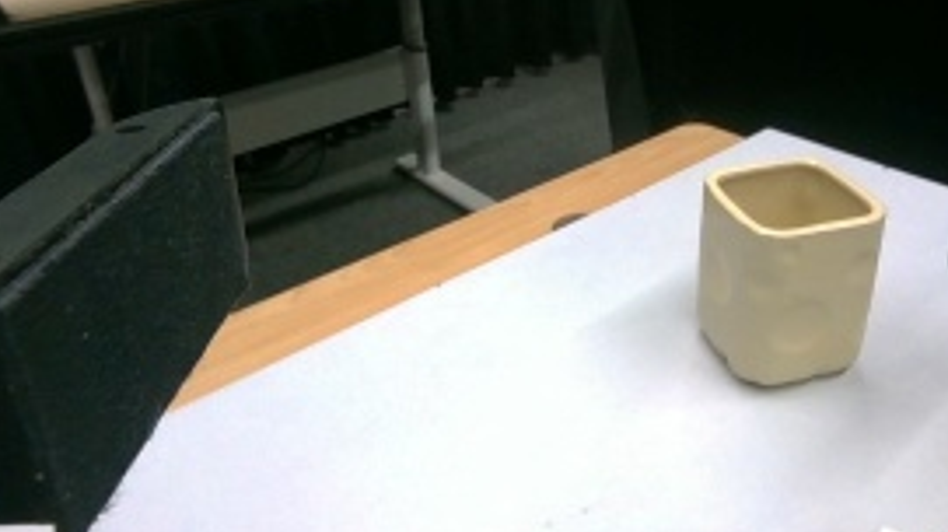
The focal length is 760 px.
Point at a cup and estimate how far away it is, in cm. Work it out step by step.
Pixel: (778, 320)
Endpoints: (784, 384), (795, 161)
Span in pixels = sqrt((795 - 784)^2 + (384 - 161)^2) = 223 px
True span: about 13.3 cm
Distance from the camera = focal length * true span / span in pixels = 760 * 13.3 / 223 = 45.3 cm
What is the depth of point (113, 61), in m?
1.86
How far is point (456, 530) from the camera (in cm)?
36.6
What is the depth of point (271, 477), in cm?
39.9
